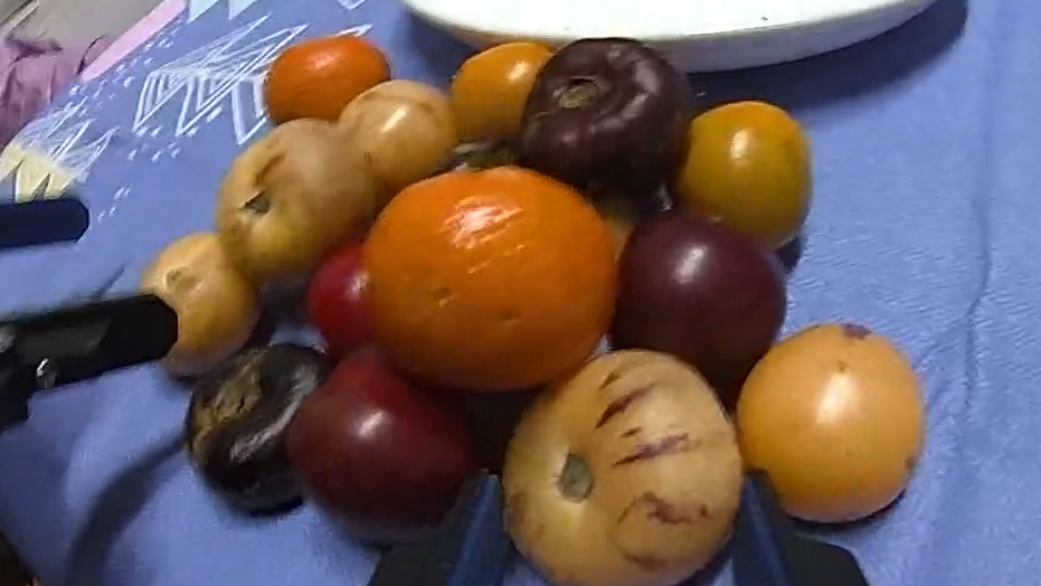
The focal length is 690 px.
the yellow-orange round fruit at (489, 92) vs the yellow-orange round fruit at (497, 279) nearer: yellow-orange round fruit at (497, 279)
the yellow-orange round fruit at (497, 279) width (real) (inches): 1.8
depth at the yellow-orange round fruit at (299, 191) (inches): 6.2
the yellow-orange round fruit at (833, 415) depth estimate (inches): 4.6
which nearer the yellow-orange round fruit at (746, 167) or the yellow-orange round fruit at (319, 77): yellow-orange round fruit at (746, 167)
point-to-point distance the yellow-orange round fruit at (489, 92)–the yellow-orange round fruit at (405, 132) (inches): 1.1
